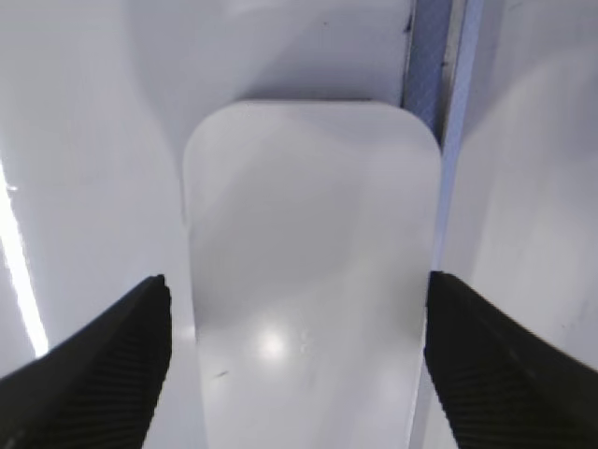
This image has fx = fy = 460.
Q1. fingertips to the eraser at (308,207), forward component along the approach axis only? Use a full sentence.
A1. Depth-wise, along the approach, the eraser at (308,207) lies in front of the fingers by 0.007 m.

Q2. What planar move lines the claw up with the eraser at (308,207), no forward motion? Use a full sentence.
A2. To point right at the eraser at (308,207), I need to shift 0.003 m to the right and 0.025 m up.

